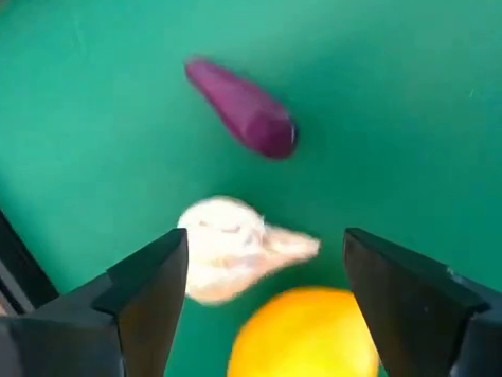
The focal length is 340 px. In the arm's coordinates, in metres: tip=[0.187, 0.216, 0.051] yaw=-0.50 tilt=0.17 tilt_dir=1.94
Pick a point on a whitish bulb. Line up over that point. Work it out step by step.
Whitish bulb: at (243, 249)
Where the gripper would land: (272, 200)
Error right in the image ≈ -0.011 m
Error up in the image ≈ -0.017 m
Image right, in the arm's axes = (cos(yaw), sin(yaw)) = (cos(-0.50), sin(-0.50)) = (0.878, -0.479)
Image up, in the arm's axes = (-sin(yaw), cos(yaw)) = (0.479, 0.878)
Move = error right × image right + error up × image up = -0.011 × (0.878, -0.479) + (-0.017) × (0.479, 0.878) = (-0.018, -0.010) m
New position = tip + move = (0.187, 0.216) + (-0.018, -0.010) = (0.169, 0.206) m
Length of the move = √((-0.018)² + (-0.010)²) = 0.021 m
Lined up already (within 0.02 m)? 0.021 ≥ 0.02, so no
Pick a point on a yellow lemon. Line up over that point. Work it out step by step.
Yellow lemon: at (303, 338)
Where the gripper would land: (272, 200)
Error right in the image ≈ 0.015 m
Error up in the image ≈ -0.046 m
Image right, in the arm's axes = (cos(yaw), sin(yaw)) = (cos(-0.50), sin(-0.50)) = (0.878, -0.479)
Image up, in the arm's axes = (-sin(yaw), cos(yaw)) = (0.479, 0.878)
Move = error right × image right + error up × image up = 0.015 × (0.878, -0.479) + (-0.046) × (0.479, 0.878) = (-0.009, -0.048) m
New position = tip + move = (0.187, 0.216) + (-0.009, -0.048) = (0.178, 0.168) m
Length of the move = √((-0.009)² + (-0.048)²) = 0.049 m
Lined up already (within 0.02 m)? 0.049 ≥ 0.02, so no
